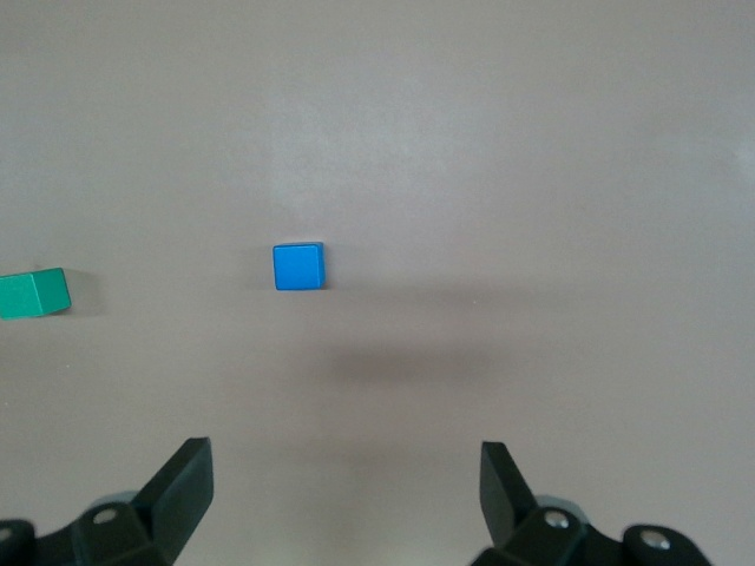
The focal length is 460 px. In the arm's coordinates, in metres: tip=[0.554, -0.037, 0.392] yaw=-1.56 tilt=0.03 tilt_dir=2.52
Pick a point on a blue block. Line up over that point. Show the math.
Blue block: pixel (297, 262)
Spot straight below the gripper: (373, 289)
Error right in the image ≈ -0.083 m
Error up in the image ≈ 0.038 m
Image right, in the arm's axes = (cos(yaw), sin(yaw)) = (cos(-1.56), sin(-1.56)) = (0.011, -1.000)
Image up, in the arm's axes = (-sin(yaw), cos(yaw)) = (1.000, 0.011)
Move = error right × image right + error up × image up = -0.083 × (0.011, -1.000) + 0.038 × (1.000, 0.011) = (0.037, 0.083) m
Goal = tip + move = (0.554, -0.037) + (0.037, 0.083) = (0.591, 0.046) m
Distance to move = √(0.037² + 0.083²) = 0.091 m
Lined up before moving (within 0.02 m)? 0.091 ≥ 0.02, so no
